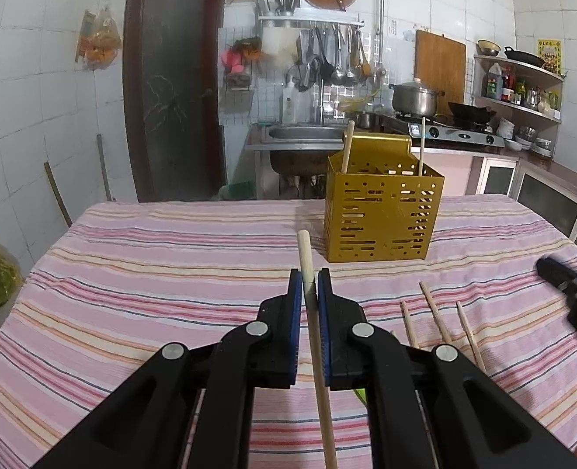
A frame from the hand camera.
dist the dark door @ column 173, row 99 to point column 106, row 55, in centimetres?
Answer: Approx. 57.7 centimetres.
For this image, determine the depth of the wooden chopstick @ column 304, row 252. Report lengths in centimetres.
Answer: Approx. 13.3 centimetres.
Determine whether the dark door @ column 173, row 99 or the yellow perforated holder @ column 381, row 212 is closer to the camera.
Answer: The yellow perforated holder.
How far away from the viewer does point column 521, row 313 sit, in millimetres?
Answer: Approx. 242 millimetres.
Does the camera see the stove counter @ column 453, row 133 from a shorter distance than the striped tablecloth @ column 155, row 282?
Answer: Nope.
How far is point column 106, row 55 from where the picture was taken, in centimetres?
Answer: Approx. 108.8 centimetres.
